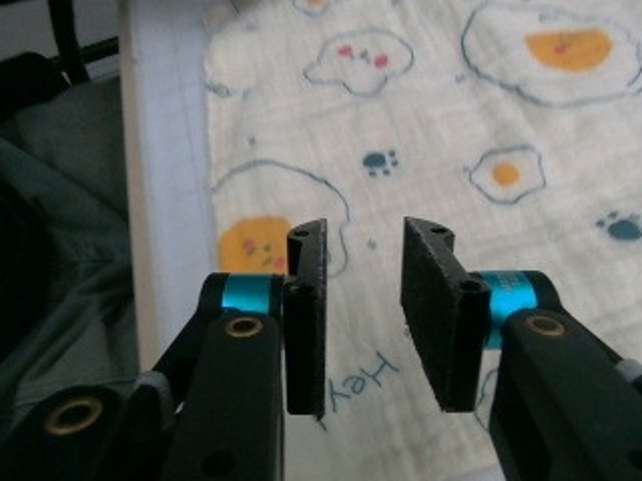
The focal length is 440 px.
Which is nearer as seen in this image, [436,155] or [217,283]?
[217,283]

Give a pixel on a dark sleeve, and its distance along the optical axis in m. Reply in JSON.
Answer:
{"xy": [17, 249], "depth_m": 0.304}

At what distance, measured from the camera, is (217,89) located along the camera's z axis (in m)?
0.246

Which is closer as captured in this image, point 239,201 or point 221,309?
point 221,309

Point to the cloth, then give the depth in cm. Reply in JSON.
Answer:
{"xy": [546, 129], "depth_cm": 19.1}

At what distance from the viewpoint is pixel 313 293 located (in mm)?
78

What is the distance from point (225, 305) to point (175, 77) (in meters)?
0.220

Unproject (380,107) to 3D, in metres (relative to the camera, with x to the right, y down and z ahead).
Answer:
(0.029, -0.066, 0.216)

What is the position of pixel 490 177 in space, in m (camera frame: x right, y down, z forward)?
(0.071, -0.027, 0.184)

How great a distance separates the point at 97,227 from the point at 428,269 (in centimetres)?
32.9

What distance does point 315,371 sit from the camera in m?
0.081

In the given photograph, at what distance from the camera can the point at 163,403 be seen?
0.211ft

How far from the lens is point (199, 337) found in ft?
0.247

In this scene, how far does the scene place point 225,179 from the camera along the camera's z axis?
20.9 cm

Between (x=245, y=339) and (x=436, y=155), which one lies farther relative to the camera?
(x=436, y=155)

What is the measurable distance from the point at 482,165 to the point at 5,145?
1.241ft

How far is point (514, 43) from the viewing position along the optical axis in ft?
0.729

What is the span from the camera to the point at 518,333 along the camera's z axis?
6.5 centimetres

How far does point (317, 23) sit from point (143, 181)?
14.0cm
